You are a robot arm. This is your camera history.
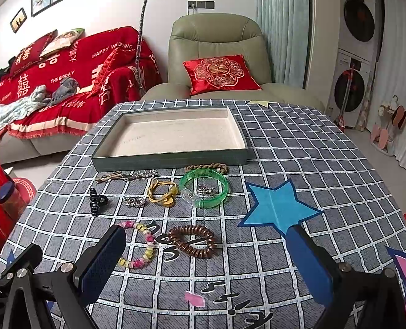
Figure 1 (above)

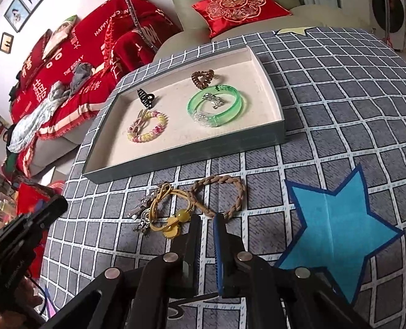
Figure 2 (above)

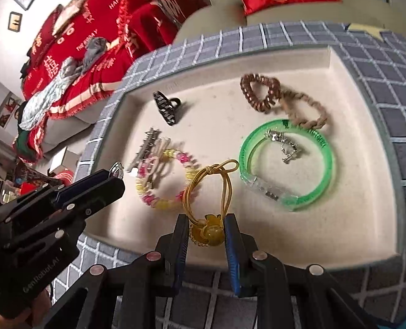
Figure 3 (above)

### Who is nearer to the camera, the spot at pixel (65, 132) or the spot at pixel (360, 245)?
spot at pixel (360, 245)

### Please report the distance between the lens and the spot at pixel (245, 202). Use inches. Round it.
6

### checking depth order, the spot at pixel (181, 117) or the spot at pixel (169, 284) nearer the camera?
spot at pixel (169, 284)

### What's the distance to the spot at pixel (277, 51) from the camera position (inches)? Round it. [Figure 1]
48

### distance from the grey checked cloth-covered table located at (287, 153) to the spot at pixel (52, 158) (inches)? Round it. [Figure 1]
72

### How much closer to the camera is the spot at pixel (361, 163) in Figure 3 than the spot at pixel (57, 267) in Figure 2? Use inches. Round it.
4

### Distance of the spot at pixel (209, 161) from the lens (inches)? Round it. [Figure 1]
13

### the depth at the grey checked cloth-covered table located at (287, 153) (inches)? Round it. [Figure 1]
15

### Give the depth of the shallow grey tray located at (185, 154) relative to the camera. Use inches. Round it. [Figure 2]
8

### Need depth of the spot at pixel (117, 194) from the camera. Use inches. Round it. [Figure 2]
10

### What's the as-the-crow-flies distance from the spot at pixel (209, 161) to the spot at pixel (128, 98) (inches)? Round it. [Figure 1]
35

